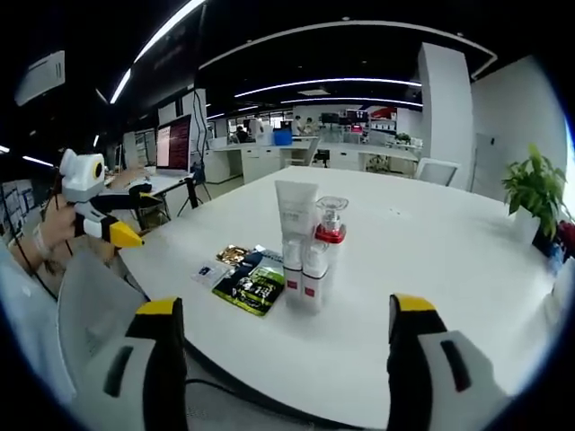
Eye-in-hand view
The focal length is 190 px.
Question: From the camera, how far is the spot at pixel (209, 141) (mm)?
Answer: I'd estimate 3607 mm.

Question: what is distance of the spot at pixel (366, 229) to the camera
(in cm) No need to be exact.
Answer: The spot at pixel (366, 229) sits about 48 cm away.

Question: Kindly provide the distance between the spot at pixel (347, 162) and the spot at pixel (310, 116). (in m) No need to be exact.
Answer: They're about 3.82 m apart.

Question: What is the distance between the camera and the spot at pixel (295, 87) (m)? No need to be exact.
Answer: It's 4.71 m away.

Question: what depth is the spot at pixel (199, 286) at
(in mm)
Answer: 318 mm, roughly.

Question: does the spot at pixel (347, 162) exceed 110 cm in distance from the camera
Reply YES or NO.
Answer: YES.

